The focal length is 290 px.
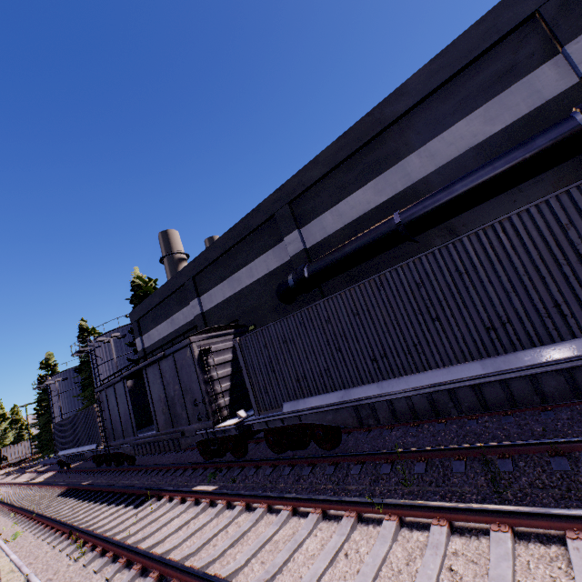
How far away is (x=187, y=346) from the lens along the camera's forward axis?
11312mm

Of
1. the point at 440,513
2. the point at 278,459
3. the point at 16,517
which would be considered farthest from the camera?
the point at 16,517

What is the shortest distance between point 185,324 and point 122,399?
21.0 ft

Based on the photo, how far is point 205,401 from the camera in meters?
10.7

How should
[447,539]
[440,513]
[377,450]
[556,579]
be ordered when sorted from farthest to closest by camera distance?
[377,450] > [440,513] > [447,539] > [556,579]

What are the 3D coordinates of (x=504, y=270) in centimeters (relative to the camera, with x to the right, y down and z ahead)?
(397, -38, 541)

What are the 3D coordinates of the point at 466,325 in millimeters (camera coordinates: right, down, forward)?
(3515, 681, 5812)

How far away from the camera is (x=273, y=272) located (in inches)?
601

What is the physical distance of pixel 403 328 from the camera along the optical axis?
6609 millimetres

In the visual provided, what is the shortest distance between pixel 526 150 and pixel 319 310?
22.6 ft

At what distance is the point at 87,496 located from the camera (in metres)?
13.4

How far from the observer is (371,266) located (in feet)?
39.2

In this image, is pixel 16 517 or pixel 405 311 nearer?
pixel 405 311

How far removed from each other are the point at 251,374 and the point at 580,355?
802 cm

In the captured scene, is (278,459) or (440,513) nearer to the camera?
(440,513)

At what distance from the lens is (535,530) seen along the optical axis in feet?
12.0

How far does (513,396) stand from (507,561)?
2.81m

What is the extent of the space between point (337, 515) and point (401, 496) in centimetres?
123

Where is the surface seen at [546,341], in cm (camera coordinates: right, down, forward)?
(447, 88, 510)

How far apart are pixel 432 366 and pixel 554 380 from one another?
1.95 m

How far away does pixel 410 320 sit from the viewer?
6488mm

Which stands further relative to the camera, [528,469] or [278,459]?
[278,459]

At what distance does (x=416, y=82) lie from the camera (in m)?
10.4
